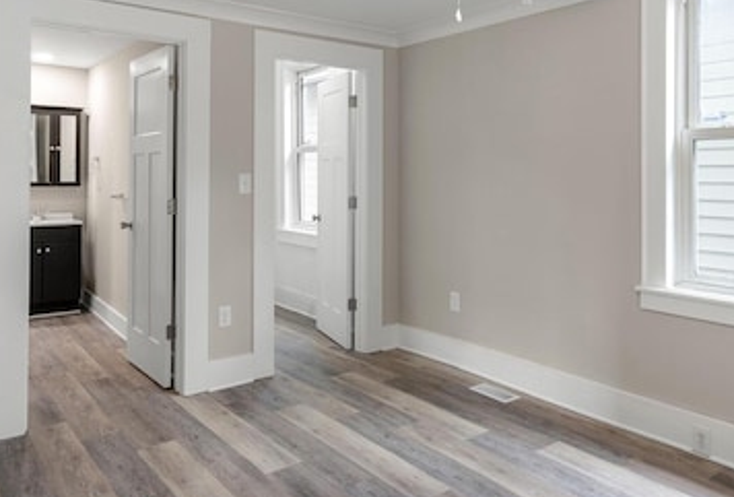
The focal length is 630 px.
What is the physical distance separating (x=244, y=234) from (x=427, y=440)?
1.72m

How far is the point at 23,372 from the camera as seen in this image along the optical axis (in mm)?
3356

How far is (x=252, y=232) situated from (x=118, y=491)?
171 centimetres

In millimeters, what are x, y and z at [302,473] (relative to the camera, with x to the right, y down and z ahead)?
(-273, 972, 2894)

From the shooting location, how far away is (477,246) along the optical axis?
4071 millimetres

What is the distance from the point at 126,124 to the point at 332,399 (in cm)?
279

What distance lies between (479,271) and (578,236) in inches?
32.4

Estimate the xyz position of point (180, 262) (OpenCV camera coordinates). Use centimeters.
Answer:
(-110, 7, 387)

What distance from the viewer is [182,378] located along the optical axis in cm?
388

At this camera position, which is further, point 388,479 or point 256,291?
point 256,291

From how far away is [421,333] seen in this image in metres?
4.60

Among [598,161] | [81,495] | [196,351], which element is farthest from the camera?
[196,351]

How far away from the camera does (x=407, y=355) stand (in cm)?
458

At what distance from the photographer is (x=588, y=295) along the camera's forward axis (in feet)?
11.1

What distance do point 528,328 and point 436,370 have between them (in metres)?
0.77

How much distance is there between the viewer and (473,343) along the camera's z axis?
416 centimetres

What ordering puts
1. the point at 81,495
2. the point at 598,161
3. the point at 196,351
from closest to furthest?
the point at 81,495 → the point at 598,161 → the point at 196,351

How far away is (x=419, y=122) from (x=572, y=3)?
1.47 m

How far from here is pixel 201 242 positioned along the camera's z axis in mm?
3860

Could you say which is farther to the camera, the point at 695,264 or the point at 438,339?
the point at 438,339

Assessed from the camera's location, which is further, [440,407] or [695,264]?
[440,407]

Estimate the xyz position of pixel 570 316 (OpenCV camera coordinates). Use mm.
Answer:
(1151, 375, 3503)

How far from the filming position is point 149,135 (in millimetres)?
4119
